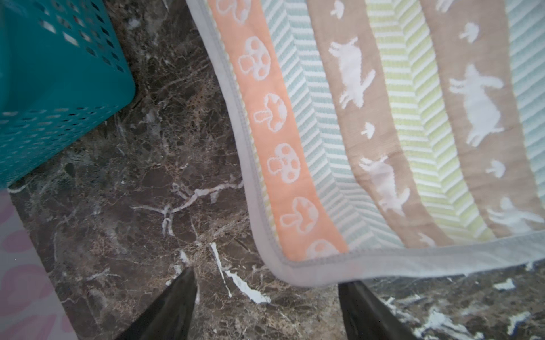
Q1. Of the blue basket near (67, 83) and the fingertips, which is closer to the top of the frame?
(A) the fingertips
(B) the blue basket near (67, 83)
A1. (B)

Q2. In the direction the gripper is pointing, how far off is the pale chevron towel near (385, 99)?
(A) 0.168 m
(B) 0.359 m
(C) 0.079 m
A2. (C)

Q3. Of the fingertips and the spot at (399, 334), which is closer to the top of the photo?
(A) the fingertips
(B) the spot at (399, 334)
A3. (A)

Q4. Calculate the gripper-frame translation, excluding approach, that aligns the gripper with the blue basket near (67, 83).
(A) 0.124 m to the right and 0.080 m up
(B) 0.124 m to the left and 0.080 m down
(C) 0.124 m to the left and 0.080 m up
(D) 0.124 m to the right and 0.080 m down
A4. (C)

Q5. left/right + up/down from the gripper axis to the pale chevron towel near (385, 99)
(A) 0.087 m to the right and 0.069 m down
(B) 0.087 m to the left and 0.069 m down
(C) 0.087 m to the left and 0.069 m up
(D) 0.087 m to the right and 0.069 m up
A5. (D)

